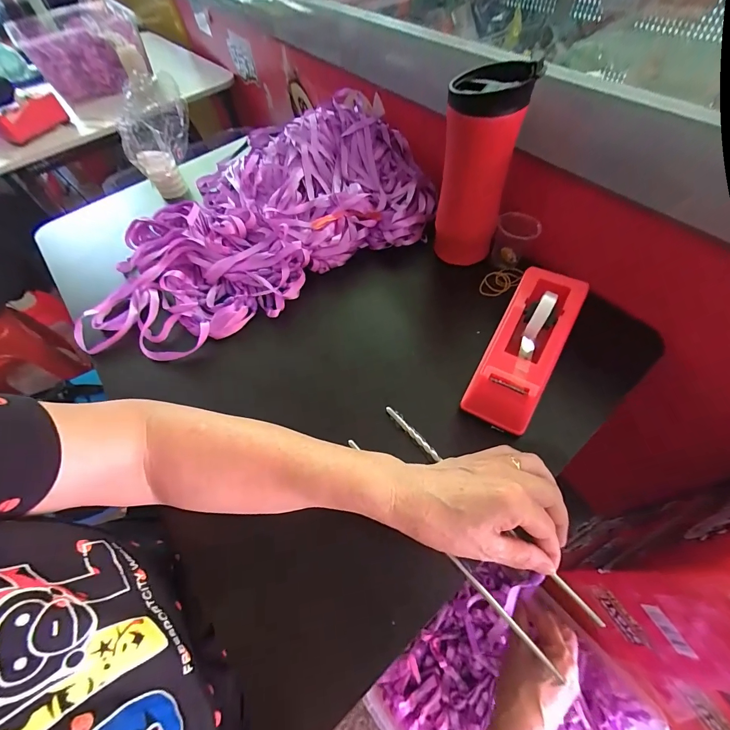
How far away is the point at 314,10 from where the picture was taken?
69.5cm

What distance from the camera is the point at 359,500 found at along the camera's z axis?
0.825 ft

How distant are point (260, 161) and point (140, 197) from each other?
100.2 cm

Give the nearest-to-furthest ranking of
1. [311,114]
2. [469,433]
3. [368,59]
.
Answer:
[469,433], [311,114], [368,59]

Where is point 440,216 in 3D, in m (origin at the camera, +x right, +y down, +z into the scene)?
(0.092, -0.181, 0.416)

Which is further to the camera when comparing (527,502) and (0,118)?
(0,118)

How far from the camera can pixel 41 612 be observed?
0.179 metres

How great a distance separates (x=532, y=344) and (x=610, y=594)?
1.170ft

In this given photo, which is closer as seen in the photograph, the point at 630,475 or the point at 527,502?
the point at 527,502

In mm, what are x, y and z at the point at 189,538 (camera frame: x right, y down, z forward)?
(-162, 161, 317)

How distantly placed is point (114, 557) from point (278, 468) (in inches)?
5.09

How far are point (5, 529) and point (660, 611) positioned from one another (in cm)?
54.0

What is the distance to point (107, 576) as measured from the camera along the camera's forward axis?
0.233 m

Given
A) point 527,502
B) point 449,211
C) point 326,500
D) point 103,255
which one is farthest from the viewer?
point 103,255

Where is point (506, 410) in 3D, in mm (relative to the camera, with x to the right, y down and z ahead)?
(122, 39, 295)

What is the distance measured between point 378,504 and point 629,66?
2.629ft

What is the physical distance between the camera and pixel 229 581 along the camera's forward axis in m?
0.304

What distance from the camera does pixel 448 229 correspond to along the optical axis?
16.65 inches

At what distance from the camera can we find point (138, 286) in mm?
465

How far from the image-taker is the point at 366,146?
1.744 feet

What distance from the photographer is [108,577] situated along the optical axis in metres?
0.232

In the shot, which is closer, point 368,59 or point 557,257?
point 557,257

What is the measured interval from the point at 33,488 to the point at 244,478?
126mm
